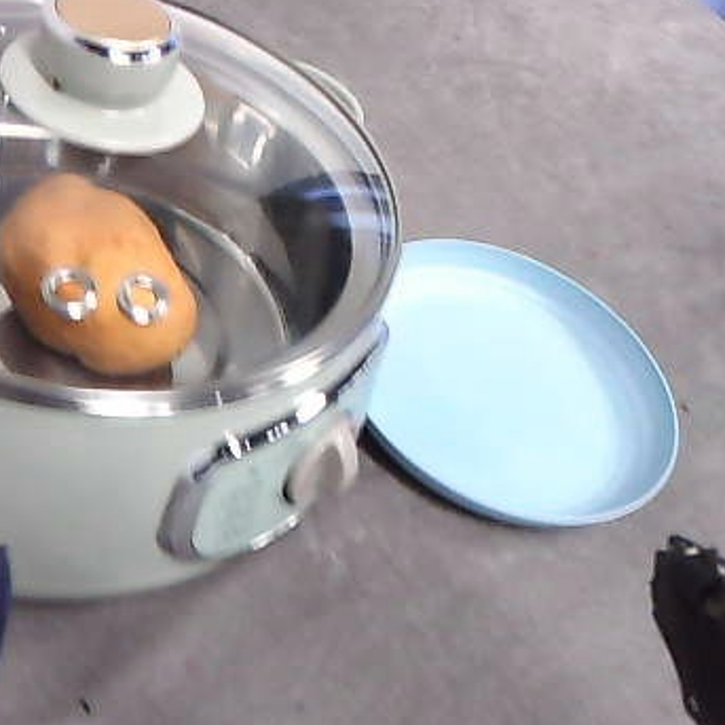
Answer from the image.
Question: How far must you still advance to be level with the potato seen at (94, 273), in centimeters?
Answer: About 24.6 centimeters.

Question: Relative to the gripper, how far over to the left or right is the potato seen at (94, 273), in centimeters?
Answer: Left 9.4 centimeters.

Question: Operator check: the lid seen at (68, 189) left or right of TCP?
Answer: Left.

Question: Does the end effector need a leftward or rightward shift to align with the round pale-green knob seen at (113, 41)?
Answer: Left.

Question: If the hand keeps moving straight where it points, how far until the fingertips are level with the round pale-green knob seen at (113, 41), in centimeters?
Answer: About 21.9 centimeters.

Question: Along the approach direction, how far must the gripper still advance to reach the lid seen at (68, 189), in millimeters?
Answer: About 284 millimeters.

